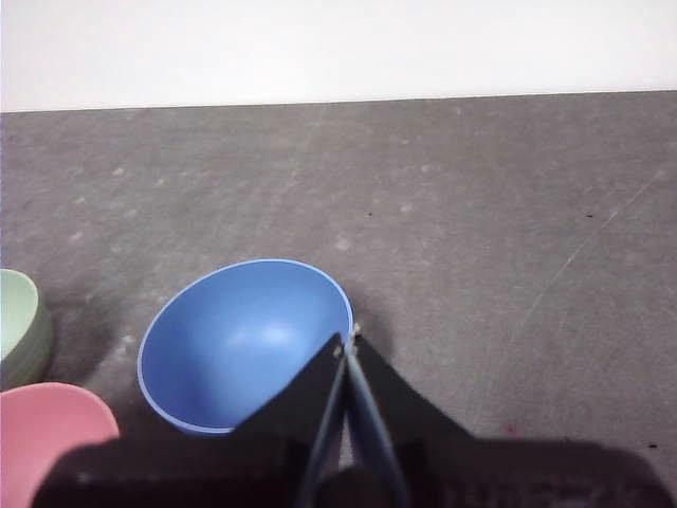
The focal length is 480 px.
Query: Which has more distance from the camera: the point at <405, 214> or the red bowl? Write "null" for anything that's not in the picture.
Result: The point at <405, 214>.
